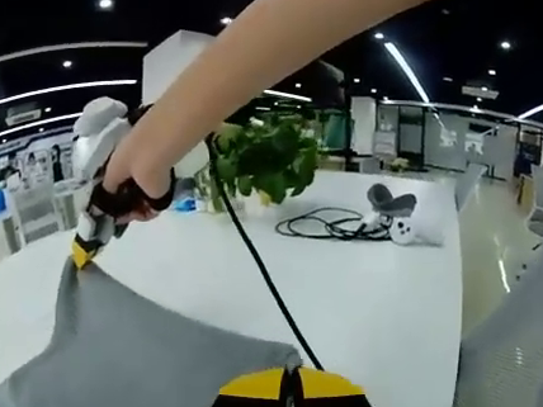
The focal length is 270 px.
Prompt: Guess how far the potted plant @ (267, 154) is from the lens. Roughly is fine.
Response: 71 centimetres.

Prompt: i need the depth for the white table @ (374, 292)
Roughly is fine.
Response: 39 centimetres.

Prompt: Looking at this photo, what's the depth of the spot at (396, 342)? Roughly is fine.
Response: 27 centimetres.

Prompt: The spot at (515, 208) or the spot at (358, 203): which one is nearer the camera?
Response: The spot at (358, 203).

Prompt: How far into the scene is the spot at (180, 271), counting from the camera? Roughly is fine.
Response: 49 centimetres.

Prompt: The spot at (501, 207) and the spot at (418, 310): which one is nearer to the camera?
Response: The spot at (418, 310).

